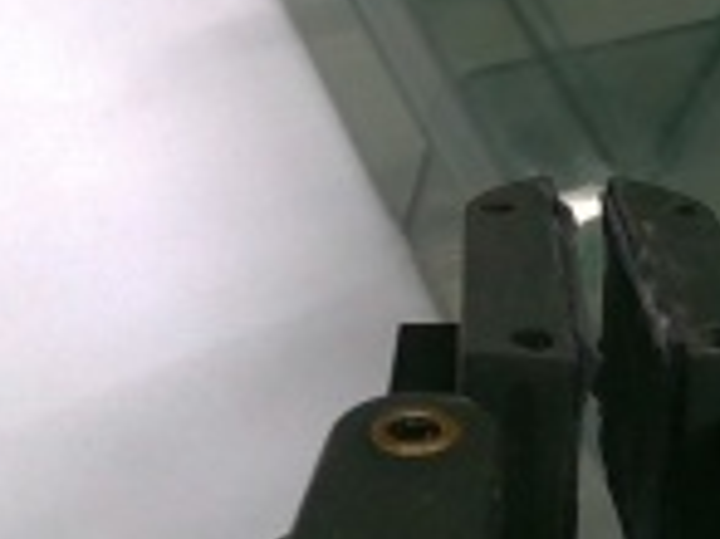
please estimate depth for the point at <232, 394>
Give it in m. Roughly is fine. About 0.15 metres from the camera.
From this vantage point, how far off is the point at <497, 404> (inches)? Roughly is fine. 3 inches from the camera.
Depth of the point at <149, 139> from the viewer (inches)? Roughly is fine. It's about 7 inches away.
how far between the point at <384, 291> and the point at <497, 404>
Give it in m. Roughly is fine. Somewhere around 0.09 metres.
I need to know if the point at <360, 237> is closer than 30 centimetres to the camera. yes
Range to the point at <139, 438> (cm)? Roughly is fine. The camera is 15 centimetres from the point at <139, 438>.
